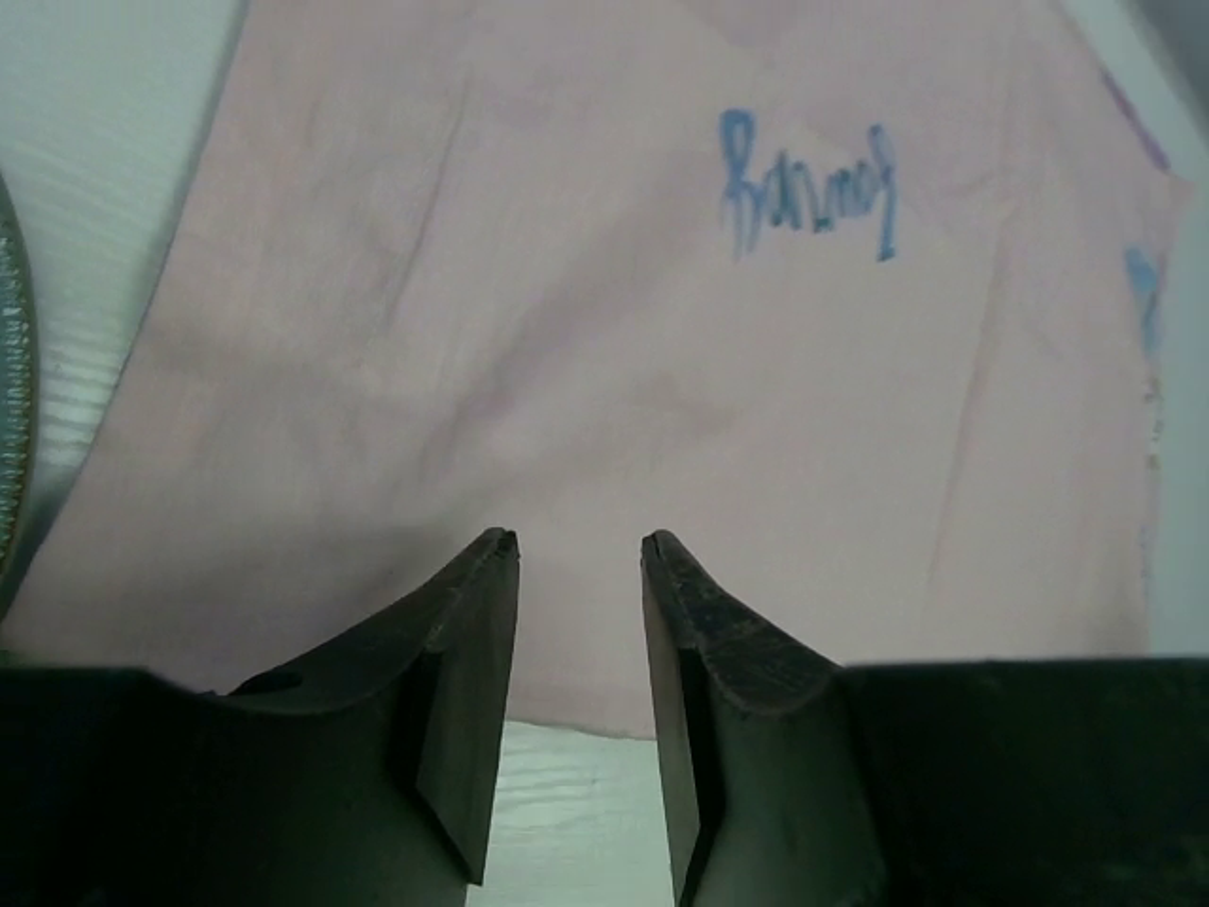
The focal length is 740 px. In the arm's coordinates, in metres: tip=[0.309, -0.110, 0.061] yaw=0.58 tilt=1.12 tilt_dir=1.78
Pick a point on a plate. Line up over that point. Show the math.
Plate: pixel (19, 325)
Where the gripper would land: (470, 545)
Gap right in the picture: about -0.094 m
Gap up in the picture: about 0.040 m
Picture right, in the arm's axes = (cos(yaw), sin(yaw)) = (cos(0.58), sin(0.58)) = (0.836, 0.548)
Picture up, in the arm's axes = (-sin(yaw), cos(yaw)) = (-0.548, 0.836)
Move = gap right * picture right + gap up * picture up = -0.094 * (0.836, 0.548) + 0.040 * (-0.548, 0.836) = (-0.101, -0.018) m
Goal = tip + move = (0.309, -0.110) + (-0.101, -0.018) = (0.208, -0.128) m
Distance to move = sqrt((-0.101)^2 + (-0.018)^2) = 0.103 m
Lined up before moving (within 0.02 m)? 0.103 >= 0.02, so no
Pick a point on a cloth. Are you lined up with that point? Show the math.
Cloth: pixel (758, 278)
Where the gripper would land: (470, 545)
Gap right in the picture: about 0.107 m
Gap up in the picture: about 0.092 m
Picture right, in the arm's axes = (cos(yaw), sin(yaw)) = (cos(0.58), sin(0.58)) = (0.836, 0.548)
Picture up, in the arm's axes = (-sin(yaw), cos(yaw)) = (-0.548, 0.836)
Move = gap right * picture right + gap up * picture up = 0.107 * (0.836, 0.548) + 0.092 * (-0.548, 0.836) = (0.039, 0.136) m
Goal = tip + move = (0.309, -0.110) + (0.039, 0.136) = (0.348, 0.026) m
Distance to move = sqrt(0.039^2 + 0.136^2) = 0.141 m
Lined up (within 0.02 m)? 0.141 >= 0.02, so no
